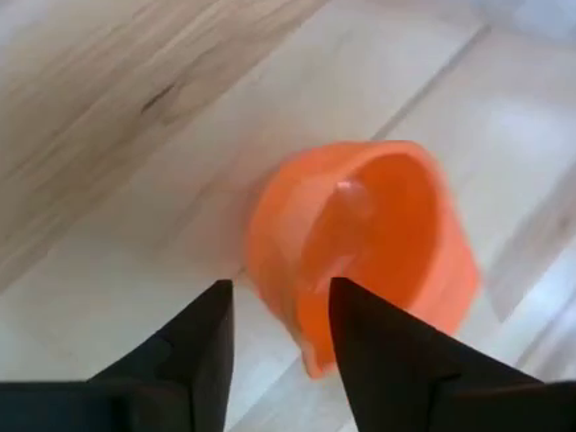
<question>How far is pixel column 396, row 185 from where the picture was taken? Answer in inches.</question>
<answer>~5.3 inches</answer>
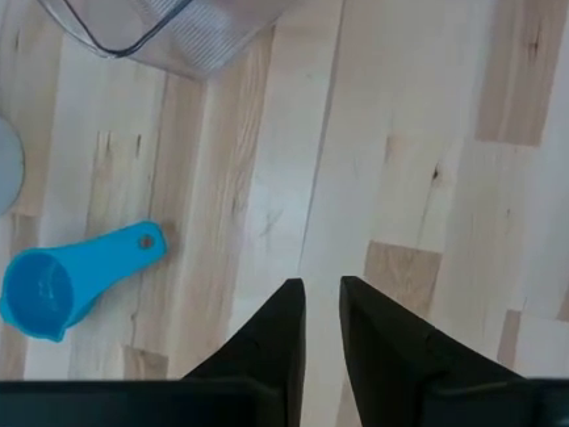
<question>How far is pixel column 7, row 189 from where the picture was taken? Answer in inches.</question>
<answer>~13.4 inches</answer>
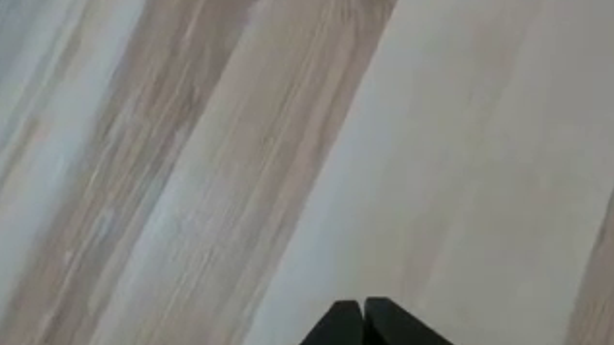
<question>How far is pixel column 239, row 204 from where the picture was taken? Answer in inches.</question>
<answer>~7.9 inches</answer>
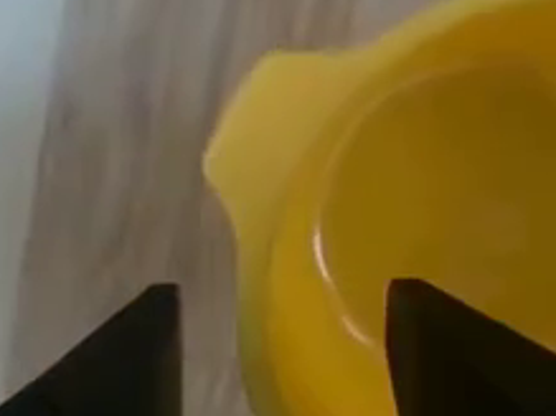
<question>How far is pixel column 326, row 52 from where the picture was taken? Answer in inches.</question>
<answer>~5.2 inches</answer>
